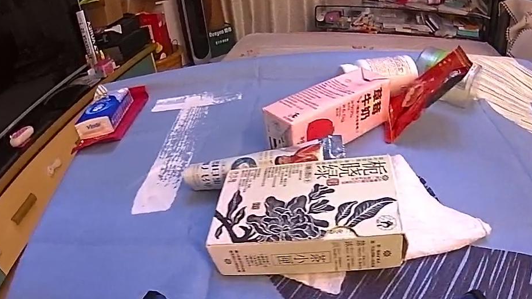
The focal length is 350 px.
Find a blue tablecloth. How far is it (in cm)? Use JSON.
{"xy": [84, 281], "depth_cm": 22.0}
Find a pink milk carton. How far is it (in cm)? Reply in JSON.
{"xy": [330, 110], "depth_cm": 28.0}
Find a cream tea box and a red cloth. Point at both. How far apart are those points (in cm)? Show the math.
Cream tea box: at (307, 212), depth ≈ 20.9 cm
Red cloth: at (133, 110), depth ≈ 39.8 cm
Gap in the image plane ≈ 25.3 cm
Depth gap = 39.8 − 20.9 = 18.9 cm
Total distance = √(gap in the image plane² + depth gap²) = √(25.3² + 18.9²) = 31.6 cm
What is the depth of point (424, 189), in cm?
25.5
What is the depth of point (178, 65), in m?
2.164
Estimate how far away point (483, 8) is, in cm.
209.3
